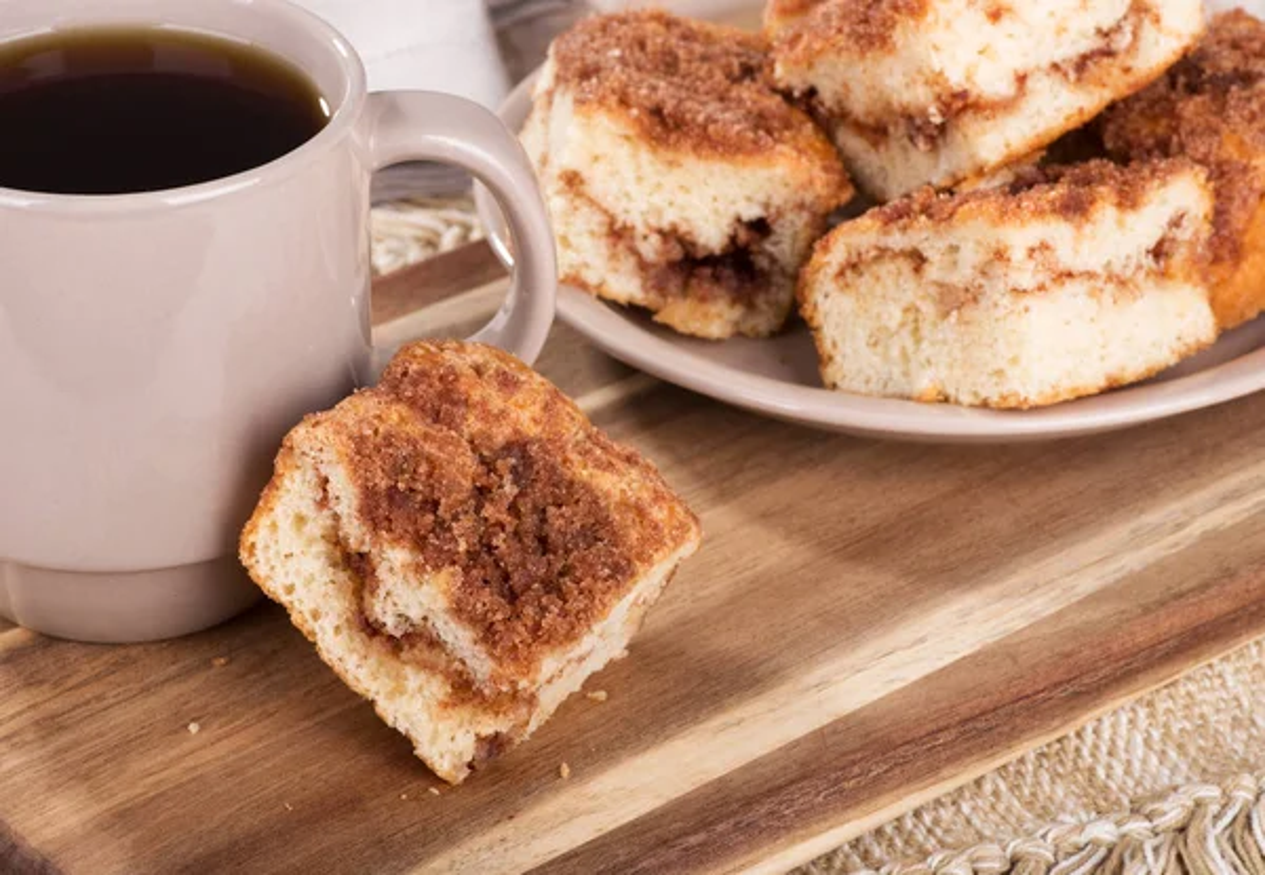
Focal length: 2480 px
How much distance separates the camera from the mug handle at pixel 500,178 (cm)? About 47.7 cm.
